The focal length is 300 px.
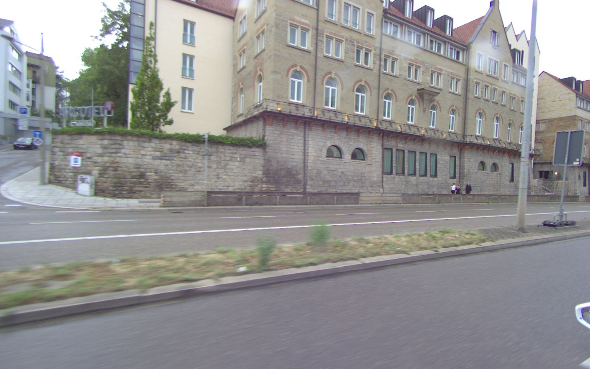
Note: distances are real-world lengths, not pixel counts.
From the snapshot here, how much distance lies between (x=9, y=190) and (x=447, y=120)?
1430 inches

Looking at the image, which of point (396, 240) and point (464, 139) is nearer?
point (396, 240)

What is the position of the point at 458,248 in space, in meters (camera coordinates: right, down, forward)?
(3.75, 1.38, 7.05)

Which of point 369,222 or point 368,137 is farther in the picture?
point 368,137

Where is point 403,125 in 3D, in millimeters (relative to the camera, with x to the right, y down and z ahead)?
(10211, -5657, 29018)

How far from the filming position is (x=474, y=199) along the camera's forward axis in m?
28.6

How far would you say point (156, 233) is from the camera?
7.97m

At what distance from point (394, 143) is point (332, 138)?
733 cm

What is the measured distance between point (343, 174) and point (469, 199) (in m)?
12.7

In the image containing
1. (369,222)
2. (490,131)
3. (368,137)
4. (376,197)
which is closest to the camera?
(369,222)

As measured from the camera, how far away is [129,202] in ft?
50.0

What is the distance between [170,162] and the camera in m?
18.7

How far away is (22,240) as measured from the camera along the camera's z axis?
21.9ft

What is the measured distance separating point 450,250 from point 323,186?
1720 cm

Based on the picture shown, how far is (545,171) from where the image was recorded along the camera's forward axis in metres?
47.4

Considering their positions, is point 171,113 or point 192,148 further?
point 171,113

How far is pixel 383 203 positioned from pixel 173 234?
16.8 meters

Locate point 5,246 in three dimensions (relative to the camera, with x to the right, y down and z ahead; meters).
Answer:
(-5.93, 1.17, 6.15)

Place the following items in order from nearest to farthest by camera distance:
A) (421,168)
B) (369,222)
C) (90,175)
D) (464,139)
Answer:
(369,222) < (90,175) < (421,168) < (464,139)

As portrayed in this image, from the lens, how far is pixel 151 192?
18209 millimetres

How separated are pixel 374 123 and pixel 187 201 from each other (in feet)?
60.0

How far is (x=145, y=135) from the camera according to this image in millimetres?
18026

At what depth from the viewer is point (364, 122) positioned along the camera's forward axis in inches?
1043
